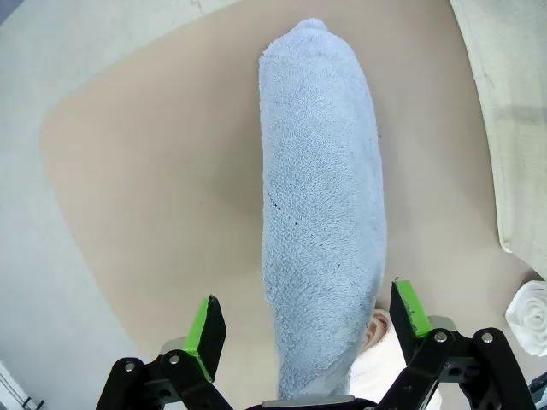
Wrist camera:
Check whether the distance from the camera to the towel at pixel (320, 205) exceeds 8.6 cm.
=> yes
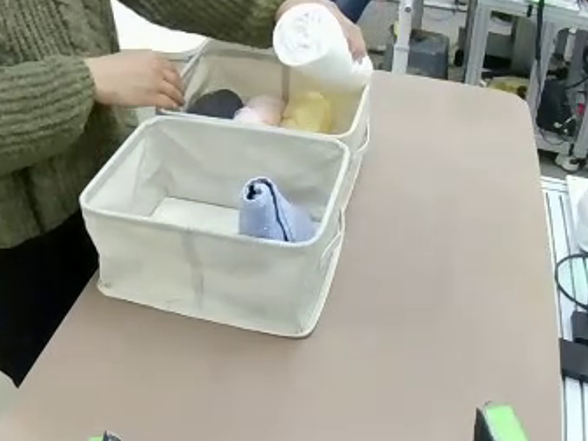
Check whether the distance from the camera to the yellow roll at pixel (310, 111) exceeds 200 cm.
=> no
